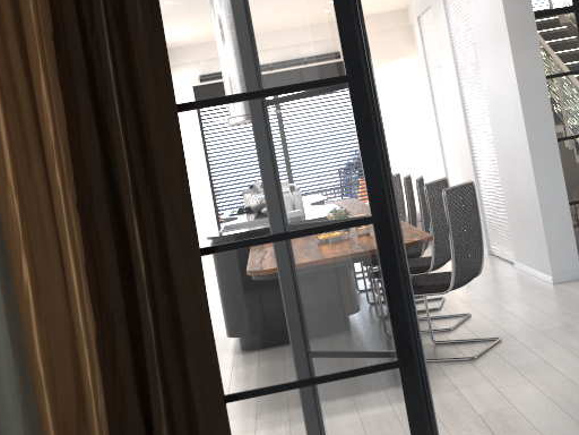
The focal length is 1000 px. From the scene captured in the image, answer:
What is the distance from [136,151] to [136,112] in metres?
0.12

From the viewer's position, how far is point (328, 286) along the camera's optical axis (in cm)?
361

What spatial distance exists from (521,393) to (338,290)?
1.84 meters

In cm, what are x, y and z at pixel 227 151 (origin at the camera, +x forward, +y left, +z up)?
(358, 22, 24)

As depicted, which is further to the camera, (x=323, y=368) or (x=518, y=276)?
(x=518, y=276)

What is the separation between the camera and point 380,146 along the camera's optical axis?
357 centimetres

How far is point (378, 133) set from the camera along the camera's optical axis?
11.7ft

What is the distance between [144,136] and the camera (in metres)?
3.22

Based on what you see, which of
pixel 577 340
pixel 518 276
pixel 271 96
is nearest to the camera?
pixel 271 96

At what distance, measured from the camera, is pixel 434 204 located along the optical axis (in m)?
6.93

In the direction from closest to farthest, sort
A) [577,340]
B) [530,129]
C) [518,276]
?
1. [577,340]
2. [530,129]
3. [518,276]

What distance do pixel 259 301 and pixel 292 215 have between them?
32cm

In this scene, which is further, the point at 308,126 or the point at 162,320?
the point at 308,126

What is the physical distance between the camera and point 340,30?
3550 millimetres

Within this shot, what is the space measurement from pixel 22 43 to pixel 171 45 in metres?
0.53

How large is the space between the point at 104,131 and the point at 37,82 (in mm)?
259

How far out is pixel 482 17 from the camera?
334 inches

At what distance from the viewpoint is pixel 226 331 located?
3.62 metres

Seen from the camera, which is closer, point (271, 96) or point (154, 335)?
point (154, 335)

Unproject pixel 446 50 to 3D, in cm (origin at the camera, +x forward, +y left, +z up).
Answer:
(1034, -164, 175)

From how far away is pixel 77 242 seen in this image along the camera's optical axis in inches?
129

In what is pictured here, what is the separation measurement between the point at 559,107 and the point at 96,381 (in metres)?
5.62

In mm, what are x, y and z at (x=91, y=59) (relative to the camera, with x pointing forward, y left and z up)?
(3266, 641, 512)
